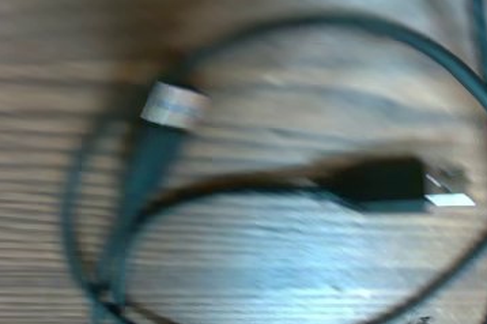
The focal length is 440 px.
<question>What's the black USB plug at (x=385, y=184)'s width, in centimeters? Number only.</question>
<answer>1.9</answer>
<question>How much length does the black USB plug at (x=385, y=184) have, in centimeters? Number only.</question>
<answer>5.1</answer>
